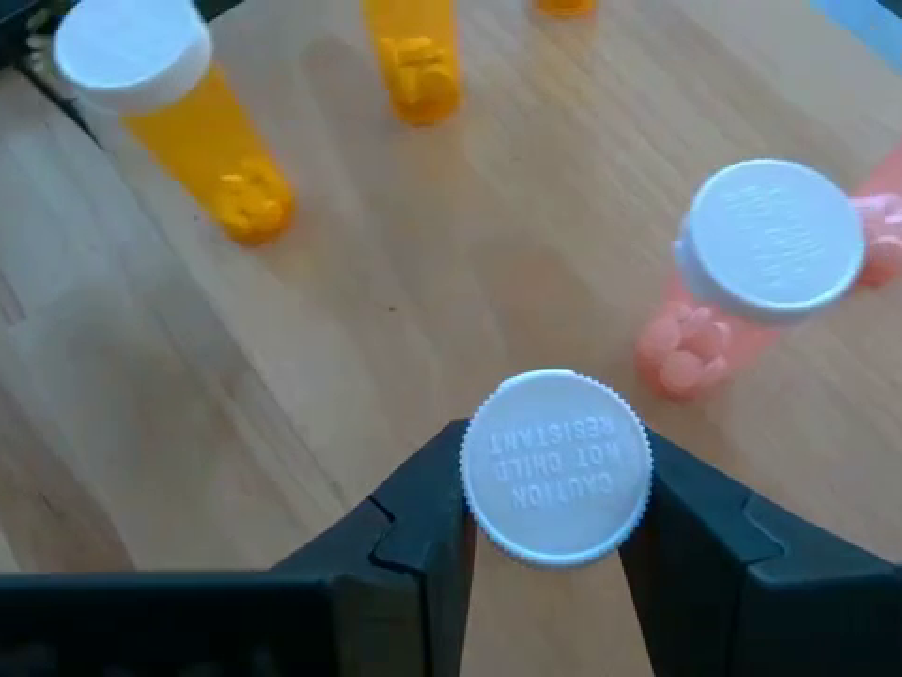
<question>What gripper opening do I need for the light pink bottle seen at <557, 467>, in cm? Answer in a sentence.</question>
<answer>The true width of the light pink bottle seen at <557, 467> is 2.6 cm.</answer>
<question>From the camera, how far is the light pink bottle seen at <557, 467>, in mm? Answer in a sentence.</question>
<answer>From the viewpoint of this photo, the light pink bottle seen at <557, 467> is 81 mm away.</answer>
